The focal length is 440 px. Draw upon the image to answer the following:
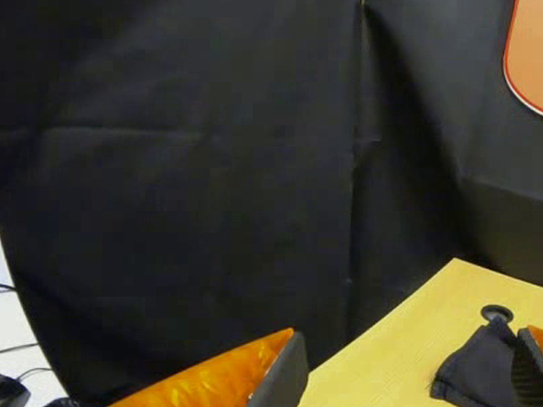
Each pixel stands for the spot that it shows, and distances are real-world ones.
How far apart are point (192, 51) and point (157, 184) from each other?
0.837 feet

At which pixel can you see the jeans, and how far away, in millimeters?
(479, 372), 451 millimeters

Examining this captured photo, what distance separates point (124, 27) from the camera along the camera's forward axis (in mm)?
596

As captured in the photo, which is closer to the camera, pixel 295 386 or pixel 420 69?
pixel 295 386

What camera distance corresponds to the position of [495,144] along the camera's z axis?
0.671m

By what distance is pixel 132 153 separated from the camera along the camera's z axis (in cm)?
69.3

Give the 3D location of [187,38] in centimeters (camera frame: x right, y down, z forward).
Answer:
(-15.3, -29.0, 64.5)

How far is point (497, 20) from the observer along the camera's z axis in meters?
0.626

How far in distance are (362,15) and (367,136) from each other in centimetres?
28.2

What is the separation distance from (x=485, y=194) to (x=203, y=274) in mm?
567

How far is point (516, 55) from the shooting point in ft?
1.998

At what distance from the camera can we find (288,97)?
764 millimetres

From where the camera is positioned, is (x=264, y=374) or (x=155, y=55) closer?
(x=264, y=374)

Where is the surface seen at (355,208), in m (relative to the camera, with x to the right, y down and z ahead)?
(0.181, 0.014, 0.918)

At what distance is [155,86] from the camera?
661mm

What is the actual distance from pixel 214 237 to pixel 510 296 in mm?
548

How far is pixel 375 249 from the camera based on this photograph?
936 mm

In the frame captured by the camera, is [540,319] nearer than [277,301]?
Yes
